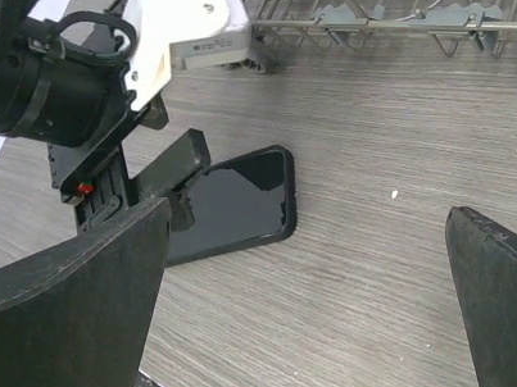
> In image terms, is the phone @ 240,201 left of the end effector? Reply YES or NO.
YES
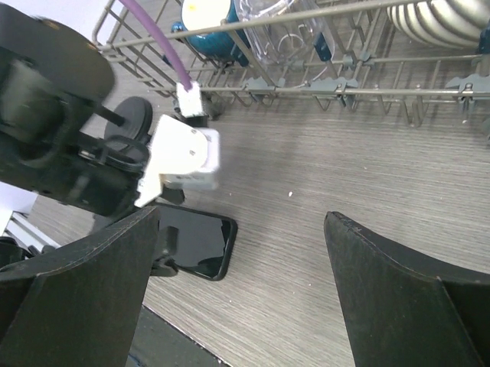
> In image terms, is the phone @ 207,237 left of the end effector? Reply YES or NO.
YES
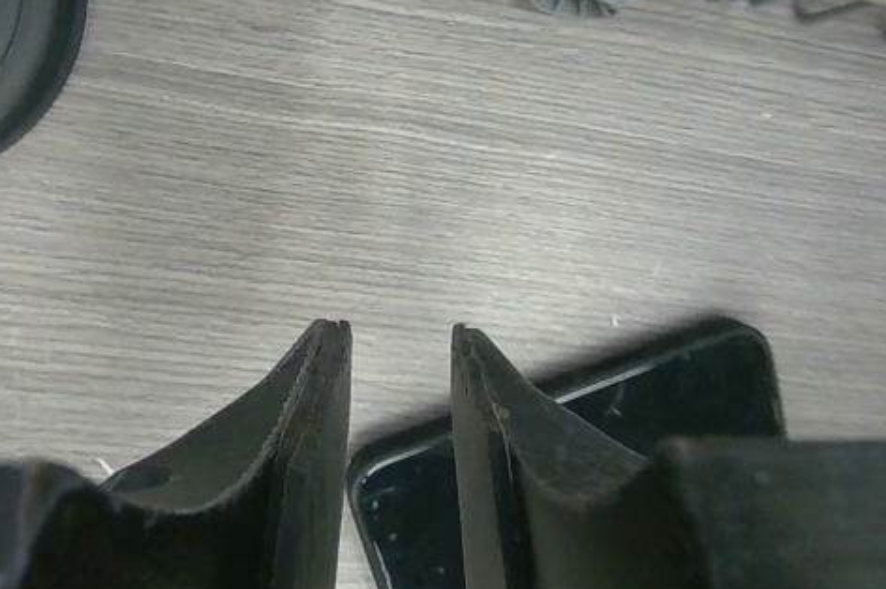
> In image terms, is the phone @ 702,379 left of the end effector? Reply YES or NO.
NO
